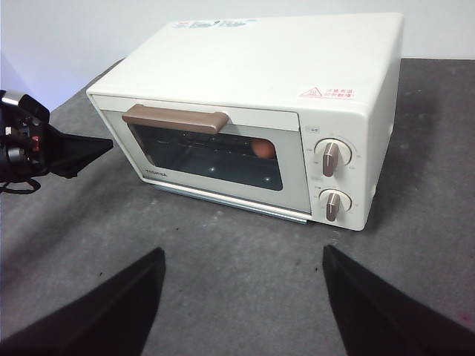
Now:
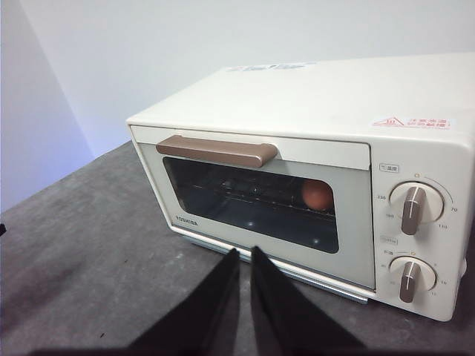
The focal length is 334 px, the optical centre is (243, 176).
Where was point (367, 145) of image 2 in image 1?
[295, 113]
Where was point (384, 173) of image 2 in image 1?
[309, 133]
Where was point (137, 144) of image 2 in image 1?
[101, 111]
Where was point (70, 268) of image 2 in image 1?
[56, 223]
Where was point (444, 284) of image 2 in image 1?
[357, 206]
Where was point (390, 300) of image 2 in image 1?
[321, 219]
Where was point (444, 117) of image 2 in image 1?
[351, 87]
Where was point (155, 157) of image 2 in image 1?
[120, 121]
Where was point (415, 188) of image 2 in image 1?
[330, 144]
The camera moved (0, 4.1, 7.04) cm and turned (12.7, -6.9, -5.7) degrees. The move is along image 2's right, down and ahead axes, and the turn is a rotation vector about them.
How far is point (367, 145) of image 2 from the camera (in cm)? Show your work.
In image 1: (295, 113)
Lens distortion: small
Corrected for the turn = (295, 113) rotated by (-12.7, 6.9, 5.7) degrees = (339, 195)
Parallax in y = 195 - 145 = 50 px
Pixels from centre = 195 - 176 = 19 px
Depth = (focal length * move down - pixels from centre * move ahead) / parallax = (334 * 4.1 - 19 * 7.04) / 50 = (1369.4 - 133.76) / 50 = 1235.64 / 50 = 24.7 cm
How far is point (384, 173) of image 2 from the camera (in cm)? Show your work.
In image 1: (309, 133)
Lens distortion: small
Corrected for the turn = (309, 133) rotated by (-12.7, 6.9, 5.7) degrees = (352, 216)
Parallax in y = 216 - 173 = 43 px
Pixels from centre = 216 - 176 = 40 px
Depth = (focal length * move down - pixels from centre * move ahead) / parallax = (334 * 4.1 - 40 * 7.04) / 43 = (1369.4 - 281.6) / 43 = 1087.8 / 43 = 25.3 cm
